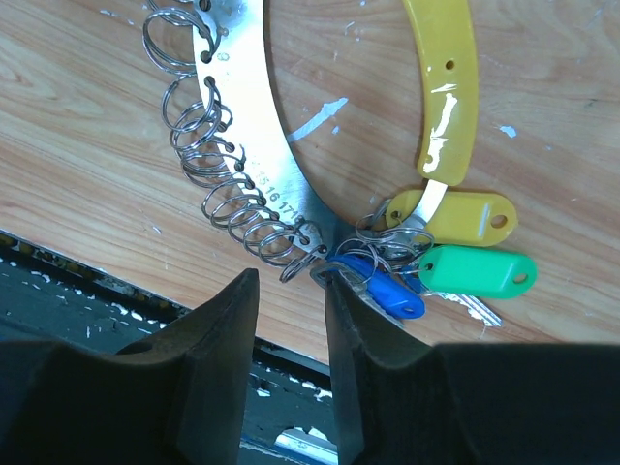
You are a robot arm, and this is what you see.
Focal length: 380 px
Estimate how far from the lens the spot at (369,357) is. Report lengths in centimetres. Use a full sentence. Relative to the camera, the spot at (369,357) sits at a depth of 6cm.
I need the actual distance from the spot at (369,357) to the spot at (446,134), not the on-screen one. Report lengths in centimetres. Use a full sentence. Going straight from the spot at (369,357) to the spot at (446,134) covers 10cm.
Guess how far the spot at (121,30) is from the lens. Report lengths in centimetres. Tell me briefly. The spot at (121,30) sits 14cm from the camera.
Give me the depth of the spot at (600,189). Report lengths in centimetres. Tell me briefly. The spot at (600,189) is at a depth of 14cm.
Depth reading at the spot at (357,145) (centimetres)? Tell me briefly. The camera is separated from the spot at (357,145) by 14cm.
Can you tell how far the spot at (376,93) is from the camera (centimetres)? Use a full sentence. The distance between the camera and the spot at (376,93) comes out to 13cm.
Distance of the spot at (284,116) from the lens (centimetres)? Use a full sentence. The range from the camera to the spot at (284,116) is 14cm.
